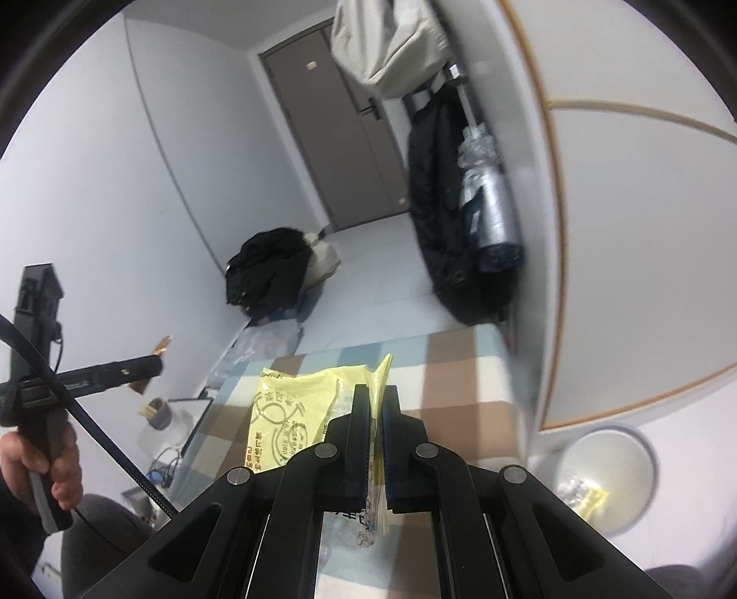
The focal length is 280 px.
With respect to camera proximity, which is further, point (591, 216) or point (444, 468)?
point (591, 216)

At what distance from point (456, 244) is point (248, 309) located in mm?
1044

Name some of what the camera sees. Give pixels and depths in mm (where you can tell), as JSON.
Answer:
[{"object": "thin yellow plastic wrapper", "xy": [294, 406], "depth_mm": 128}, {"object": "round grey bin", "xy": [608, 484]}]

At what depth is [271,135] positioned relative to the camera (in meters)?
1.871

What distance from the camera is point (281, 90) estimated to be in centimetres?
177.9

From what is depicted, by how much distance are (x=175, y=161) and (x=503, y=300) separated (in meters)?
1.572

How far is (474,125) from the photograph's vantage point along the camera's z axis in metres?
0.340

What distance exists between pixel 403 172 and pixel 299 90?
47.64 inches

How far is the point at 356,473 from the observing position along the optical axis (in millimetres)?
71

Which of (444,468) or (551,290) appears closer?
(444,468)

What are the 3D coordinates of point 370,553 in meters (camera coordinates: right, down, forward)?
(-0.005, 0.195, 0.178)

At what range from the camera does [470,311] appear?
522 millimetres

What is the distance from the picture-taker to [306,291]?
1665 mm

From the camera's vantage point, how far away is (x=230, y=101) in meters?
1.381

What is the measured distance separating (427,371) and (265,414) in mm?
226

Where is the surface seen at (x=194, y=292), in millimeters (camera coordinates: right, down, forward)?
(-861, -130, 1147)

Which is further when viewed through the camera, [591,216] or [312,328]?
[312,328]

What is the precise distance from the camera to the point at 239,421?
356 millimetres
